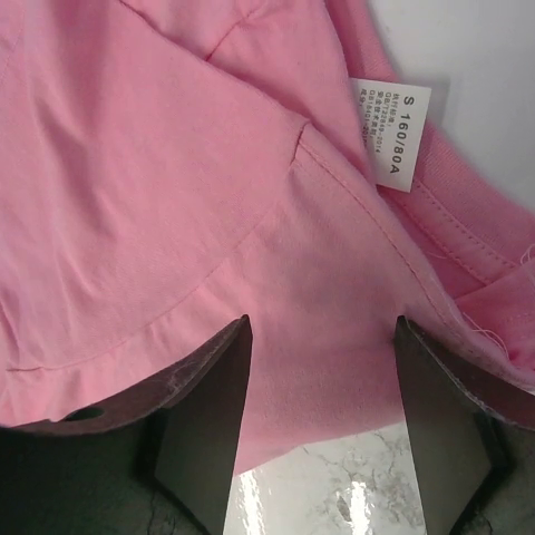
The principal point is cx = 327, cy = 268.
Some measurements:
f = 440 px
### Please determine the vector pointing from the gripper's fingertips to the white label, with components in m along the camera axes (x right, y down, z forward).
(0.022, -0.070, -0.015)

